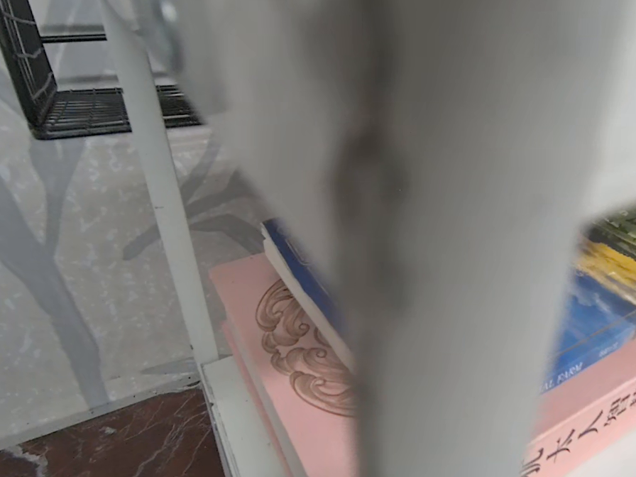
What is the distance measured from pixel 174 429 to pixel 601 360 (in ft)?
1.259

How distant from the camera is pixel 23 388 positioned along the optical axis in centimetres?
48.2

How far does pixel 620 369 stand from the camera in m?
0.179

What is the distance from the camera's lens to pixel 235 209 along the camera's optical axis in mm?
490

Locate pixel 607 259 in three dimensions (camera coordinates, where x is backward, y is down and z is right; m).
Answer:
(-0.217, 0.010, 0.147)

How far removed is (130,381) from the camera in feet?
1.688

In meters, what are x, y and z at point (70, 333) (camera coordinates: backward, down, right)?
(-0.479, 0.083, -0.214)

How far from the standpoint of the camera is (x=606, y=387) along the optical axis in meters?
0.172

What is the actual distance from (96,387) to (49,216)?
0.167 metres

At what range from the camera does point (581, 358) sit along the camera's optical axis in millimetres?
166

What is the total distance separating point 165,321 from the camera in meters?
0.507

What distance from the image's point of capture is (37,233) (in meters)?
0.439

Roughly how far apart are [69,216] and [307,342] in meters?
0.305

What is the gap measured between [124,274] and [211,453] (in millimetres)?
171

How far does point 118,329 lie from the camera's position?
49.3 cm

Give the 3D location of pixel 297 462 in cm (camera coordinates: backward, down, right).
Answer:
(-17.1, 7.6, -0.6)

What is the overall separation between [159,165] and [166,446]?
0.300 m
